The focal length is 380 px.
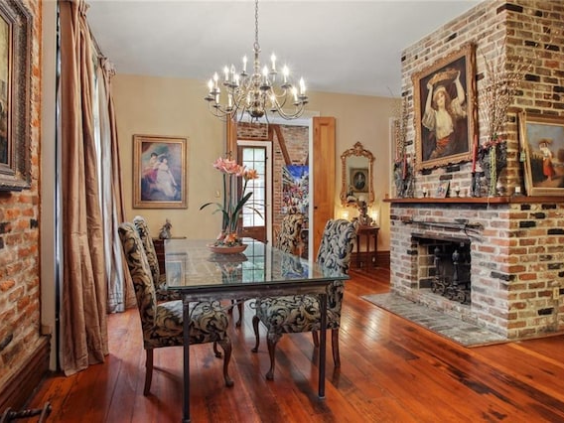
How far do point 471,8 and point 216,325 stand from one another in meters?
3.53

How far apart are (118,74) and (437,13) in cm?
395

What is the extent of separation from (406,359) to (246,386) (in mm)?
1166

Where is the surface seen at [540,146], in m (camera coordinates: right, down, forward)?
(2.19, -0.55, 3.21)

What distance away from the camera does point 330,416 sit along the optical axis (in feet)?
6.39

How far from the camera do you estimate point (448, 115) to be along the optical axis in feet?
12.2

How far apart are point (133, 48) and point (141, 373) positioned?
3.52 m

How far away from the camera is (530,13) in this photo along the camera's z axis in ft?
10.5

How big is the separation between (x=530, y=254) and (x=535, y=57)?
1.68 meters

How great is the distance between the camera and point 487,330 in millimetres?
3209

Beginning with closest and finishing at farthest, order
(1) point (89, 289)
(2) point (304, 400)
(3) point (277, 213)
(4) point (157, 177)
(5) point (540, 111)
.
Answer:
1. (2) point (304, 400)
2. (1) point (89, 289)
3. (5) point (540, 111)
4. (4) point (157, 177)
5. (3) point (277, 213)

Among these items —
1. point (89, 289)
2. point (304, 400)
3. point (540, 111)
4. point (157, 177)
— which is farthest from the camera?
point (157, 177)

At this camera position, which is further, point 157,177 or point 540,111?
point 157,177

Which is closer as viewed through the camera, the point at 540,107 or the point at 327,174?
the point at 540,107

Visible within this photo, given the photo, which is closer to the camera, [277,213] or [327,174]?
[327,174]

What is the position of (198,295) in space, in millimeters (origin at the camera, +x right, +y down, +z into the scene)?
(-421, 421, 1880)

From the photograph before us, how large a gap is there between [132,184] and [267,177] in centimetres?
347

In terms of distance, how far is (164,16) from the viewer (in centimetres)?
352

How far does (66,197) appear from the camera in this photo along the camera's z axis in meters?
2.43

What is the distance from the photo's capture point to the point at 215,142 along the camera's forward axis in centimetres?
540

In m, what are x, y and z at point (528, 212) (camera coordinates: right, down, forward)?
(2.02, 0.01, 3.10)

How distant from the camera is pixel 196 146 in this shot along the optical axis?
209 inches

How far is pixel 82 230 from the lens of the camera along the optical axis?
99.0 inches
